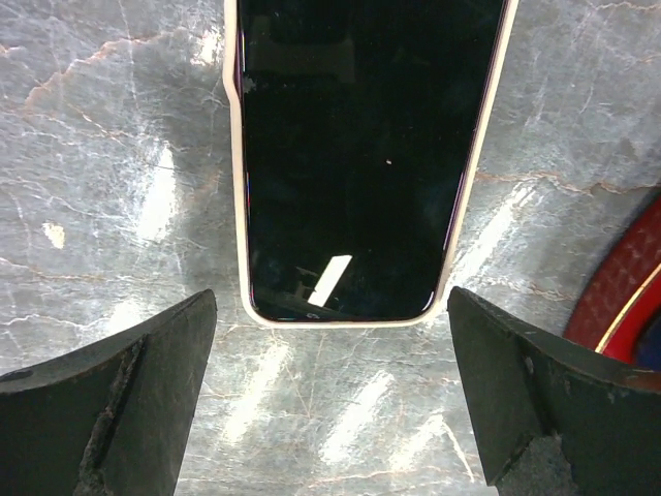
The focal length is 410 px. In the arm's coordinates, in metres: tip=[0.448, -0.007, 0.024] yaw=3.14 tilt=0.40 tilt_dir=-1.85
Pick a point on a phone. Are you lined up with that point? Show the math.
Phone: at (362, 98)
Spot straight below the gripper: (331, 299)
Gap right in the image ≈ 0.010 m
Gap up in the image ≈ 0.071 m
Image right, in the arm's axes = (cos(yaw), sin(yaw)) = (cos(3.14), sin(3.14)) = (-1.000, 0.002)
Image up, in the arm's axes = (-sin(yaw), cos(yaw)) = (-0.002, -1.000)
Move = gap right × image right + gap up × image up = 0.010 × (-1.000, 0.002) + 0.071 × (-0.002, -1.000) = (-0.010, -0.071) m
Target = tip + move = (0.448, -0.007) + (-0.010, -0.071) = (0.438, -0.078) m
Distance to move = √((-0.010)² + (-0.071)²) = 0.072 m
Lined up (within 0.02 m)? 0.072 ≥ 0.02, so no
